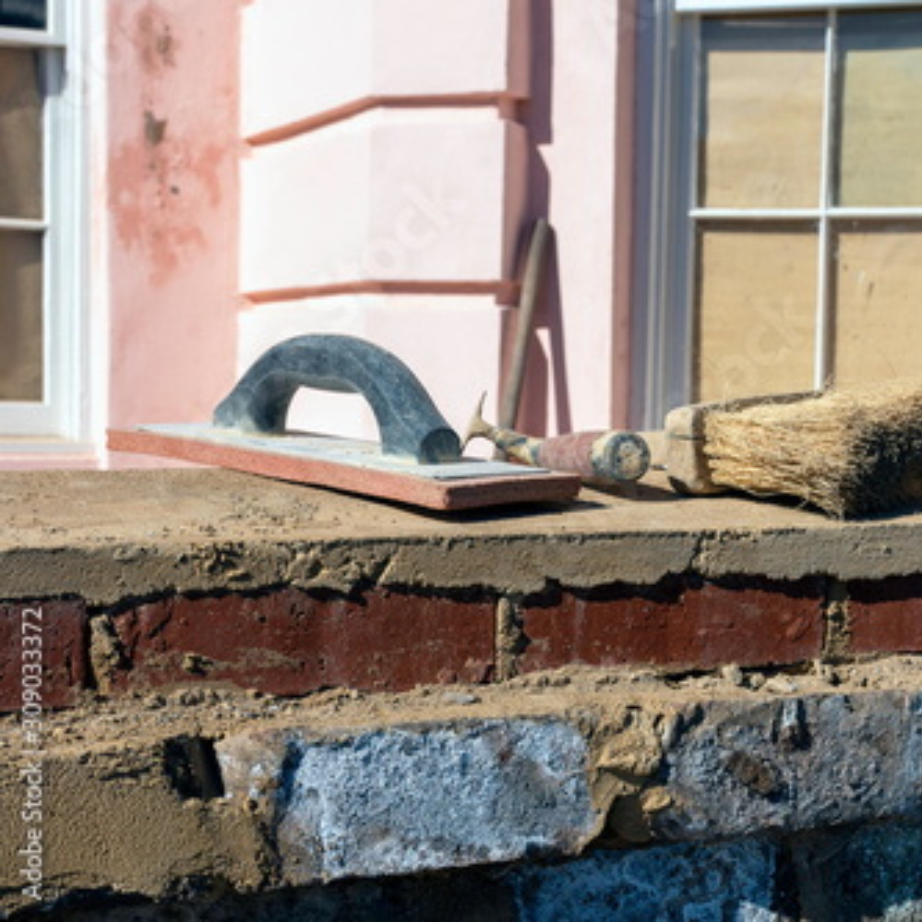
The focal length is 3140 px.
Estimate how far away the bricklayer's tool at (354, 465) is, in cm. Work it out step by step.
Edges: (157, 424), (568, 501)
Real span across the view ≈ 26.0 cm
Apparent span = √((568 - 157)² + (501 - 424)²) = 418 px
Depth = focal length · real span / apparent span = 3140 · 26.0 / 418 = 195.3 cm
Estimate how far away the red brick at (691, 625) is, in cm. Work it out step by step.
Edges: (519, 629), (826, 623)
Real span across the view ≈ 18.5 cm
Apparent span = √((826 - 519)² + (629 - 623)²) = 307 px
Depth = focal length · real span / apparent span = 3140 · 18.5 / 307 = 189.2 cm
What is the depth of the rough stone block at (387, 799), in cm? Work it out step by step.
Edges: (229, 797), (588, 775)
Real span across the view ≈ 20.4 cm
Apparent span = √((588 - 229)² + (797 - 775)²) = 360 px
Depth = focal length · real span / apparent span = 3140 · 20.4 / 360 = 177.9 cm
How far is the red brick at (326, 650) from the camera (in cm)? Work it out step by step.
Edges: (117, 640), (495, 640)
Real span across the view ≈ 21.8 cm
Apparent span = 495 - 117 = 378 px
Depth = focal length · real span / apparent span = 3140 · 21.8 / 378 = 181.1 cm
